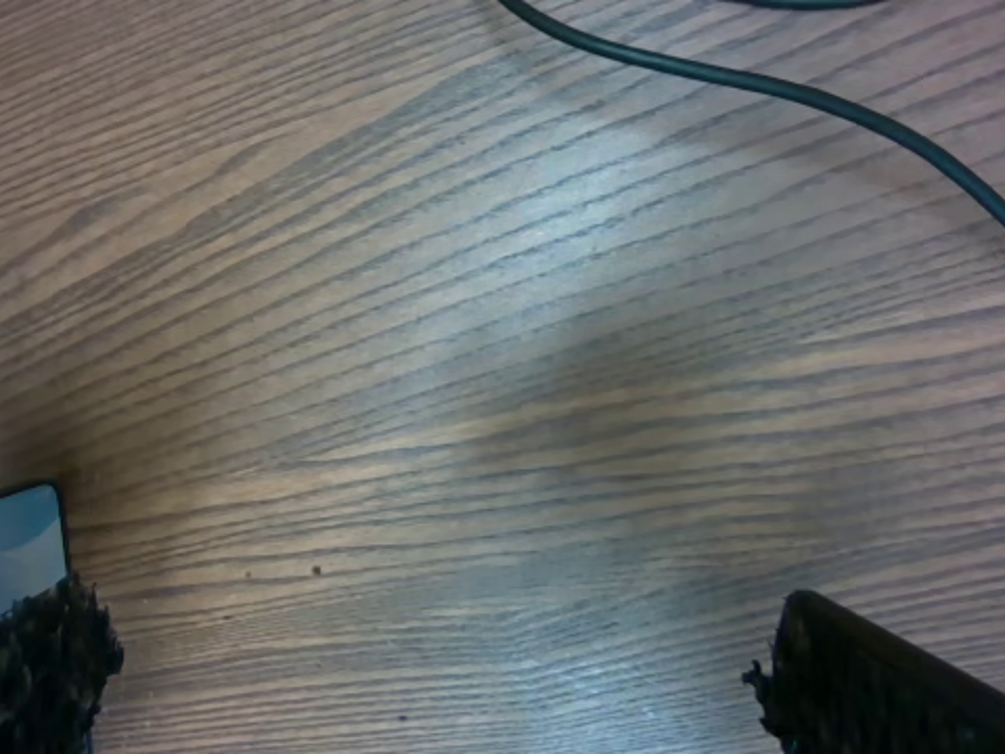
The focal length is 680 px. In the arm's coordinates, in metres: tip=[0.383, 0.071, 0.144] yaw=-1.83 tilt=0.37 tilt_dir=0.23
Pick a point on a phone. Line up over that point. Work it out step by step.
Phone: at (9, 562)
Spot straight below the gripper: (527, 430)
Gap right in the picture ≈ -0.183 m
Gap up in the picture ≈ -0.048 m
Picture right, in the arm's axes = (cos(yaw), sin(yaw)) = (cos(-1.83), sin(-1.83)) = (-0.256, -0.967)
Picture up, in the arm's axes = (-sin(yaw), cos(yaw)) = (0.967, -0.256)
Move = gap right * picture right + gap up * picture up = -0.183 * (-0.256, -0.967) + (-0.048) * (0.967, -0.256) = (0.000, 0.189) m
Target = tip + move = (0.383, 0.071) + (0.000, 0.189) = (0.383, 0.260) m
Length of the move = sqrt(0.000^2 + 0.189^2) = 0.189 m
Lined up to begin with (within 0.02 m)? 0.189 >= 0.02, so no
